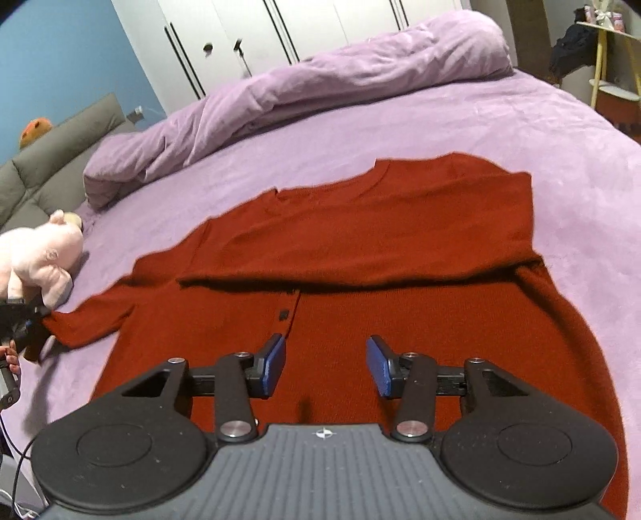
Operator: What distance is there between the rolled purple duvet located at (x=301, y=92) and the rust-red sweater located at (x=360, y=248), in millimetres? Roughly is fine. Reply in plain English.
Robot: 633 mm or so.
Operator: What depth would a depth sensor at the camera report for the rolled purple duvet located at (x=301, y=92), in millimetres? Roughly is fine. Reply in plain English.
Robot: Depth: 705 mm.
Operator: depth from camera for the rust-red sweater located at (x=360, y=248)
Answer in millimetres. Roughly is fine. Reply in plain English.
Robot: Approximately 284 mm.
Operator: What's the depth to the point at (x=157, y=70), in millimetres? Roughly is fine. Reply in plain English.
Robot: That's 1751 mm.
Operator: what depth is the point at (x=182, y=55) at
Answer in millimetres. Roughly is fine. Reply in plain English.
Robot: The depth is 1665 mm.
Operator: Depth of the point at (x=305, y=209) minus depth of the point at (x=560, y=383), in millimetres? Roughly is fine. Reply in plain English.
Robot: The point at (x=305, y=209) sits 232 mm further back.
Operator: Say the depth of the point at (x=180, y=304). Answer in millimetres. Roughly is fine. Reply in plain English.
Robot: Around 322 mm.
